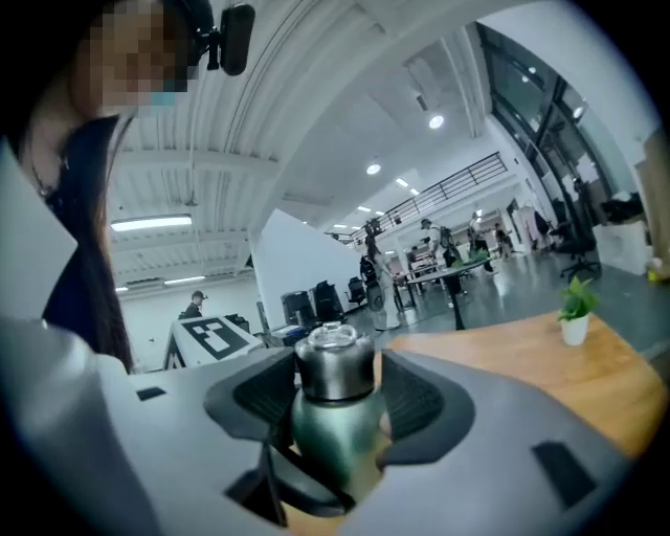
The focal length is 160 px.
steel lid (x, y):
(336, 366)
